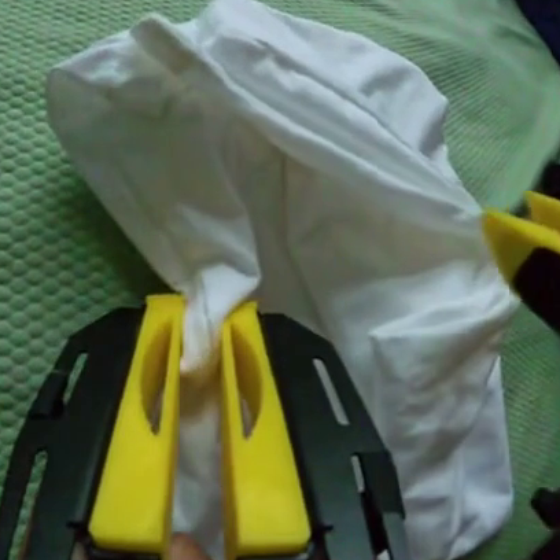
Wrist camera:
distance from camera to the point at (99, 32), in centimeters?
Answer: about 19.9 cm
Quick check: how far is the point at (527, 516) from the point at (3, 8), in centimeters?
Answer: about 59.6 cm
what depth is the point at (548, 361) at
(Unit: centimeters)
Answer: about 36.7 cm
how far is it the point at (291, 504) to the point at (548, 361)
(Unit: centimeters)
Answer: about 42.2 cm
